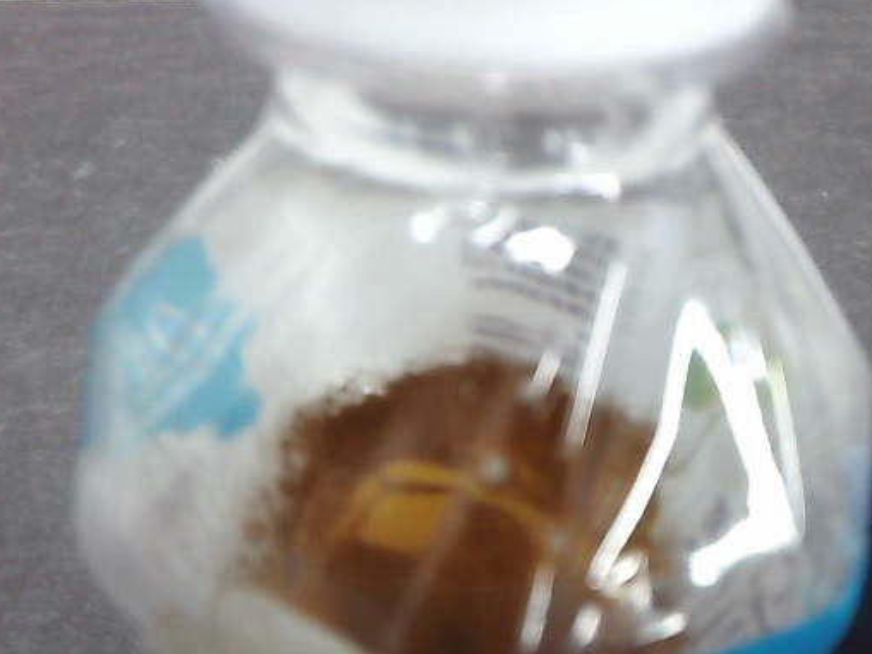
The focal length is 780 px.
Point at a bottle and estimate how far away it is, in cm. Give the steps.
Pixel: (476, 459)
Edge pixels: (90, 381), (869, 381)
Span in pixels = 869 - 90 = 779 px
True span ≈ 30.3 cm
Distance from the camera = focal length · true span / span in pixels = 780 · 30.3 / 779 = 30.3 cm
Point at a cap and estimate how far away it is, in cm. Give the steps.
Pixel: (672, 28)
Edge pixels: (232, 21), (773, 21)
Span in pixels = 773 - 232 = 541 px
True span ≈ 36.8 cm
Distance from the camera = focal length · true span / span in pixels = 780 · 36.8 / 541 = 53.1 cm
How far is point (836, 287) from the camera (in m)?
0.352
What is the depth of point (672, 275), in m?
0.358
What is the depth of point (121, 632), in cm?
23.0
